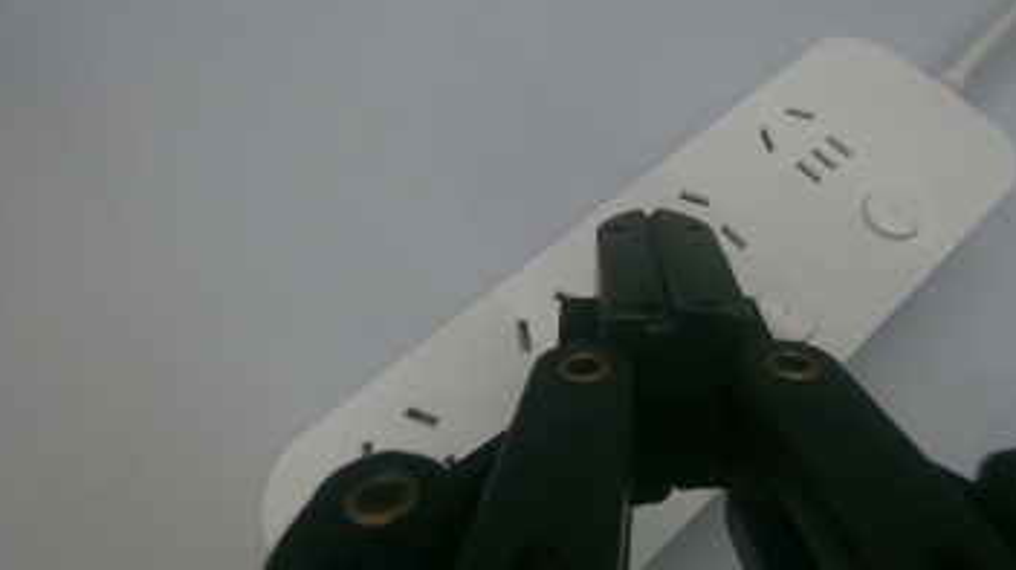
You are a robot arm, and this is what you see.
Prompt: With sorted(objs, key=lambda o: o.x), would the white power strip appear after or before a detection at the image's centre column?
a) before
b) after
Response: b) after

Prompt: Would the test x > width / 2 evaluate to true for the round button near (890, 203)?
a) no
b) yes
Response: b) yes

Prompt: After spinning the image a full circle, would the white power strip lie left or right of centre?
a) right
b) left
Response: a) right

